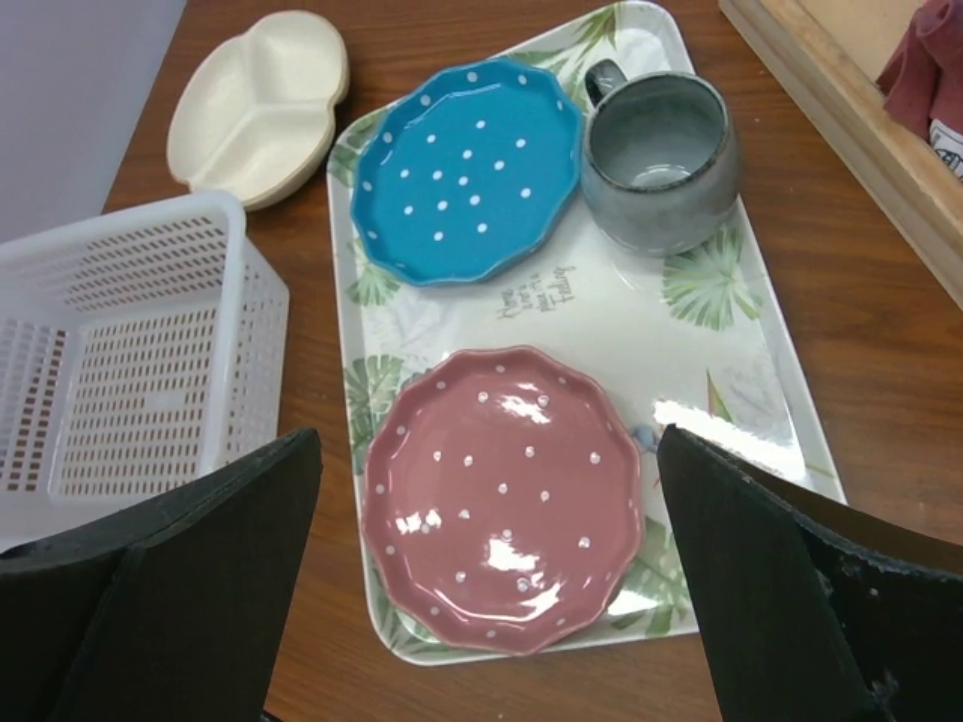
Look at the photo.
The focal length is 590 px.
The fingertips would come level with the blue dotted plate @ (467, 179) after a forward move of 13.1 inches.
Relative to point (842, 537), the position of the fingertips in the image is higher.
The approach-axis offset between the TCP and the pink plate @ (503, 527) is 3.5 inches.
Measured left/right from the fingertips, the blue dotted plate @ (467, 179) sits 0.8 inches to the left.
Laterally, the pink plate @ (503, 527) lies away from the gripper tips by 0.3 inches to the right.
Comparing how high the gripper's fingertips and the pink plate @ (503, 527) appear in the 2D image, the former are higher.
